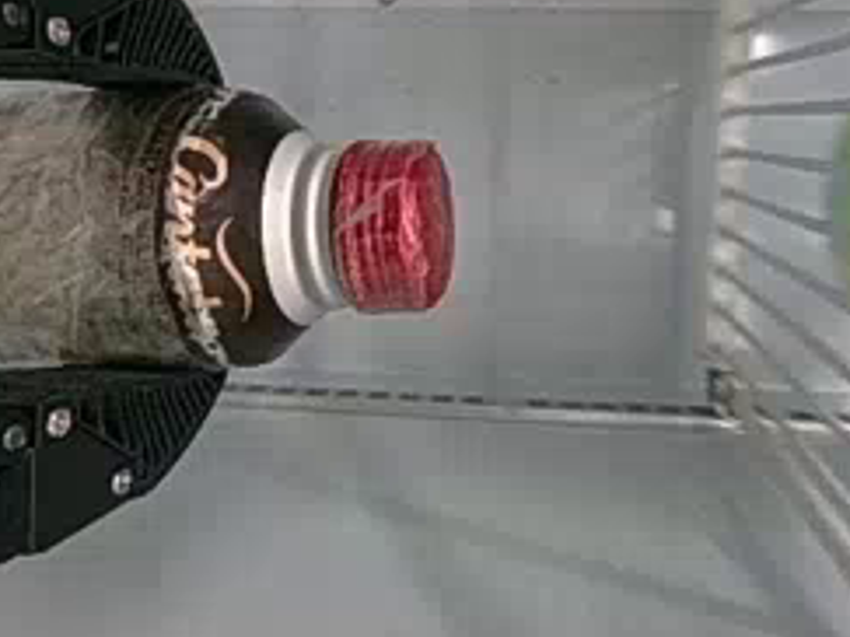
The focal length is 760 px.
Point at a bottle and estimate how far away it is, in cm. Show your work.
Pixel: (96, 225)
Endpoints: (152, 92), (152, 362)
Size in the image = 362 - 92 = 270 px
Actual size ≈ 5.9 cm
Distance = focal length × actual size / size in the image = 760 × 5.9 / 270 = 16.6 cm
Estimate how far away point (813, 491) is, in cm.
23.7
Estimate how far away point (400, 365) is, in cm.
36.5
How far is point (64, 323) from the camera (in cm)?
16.4
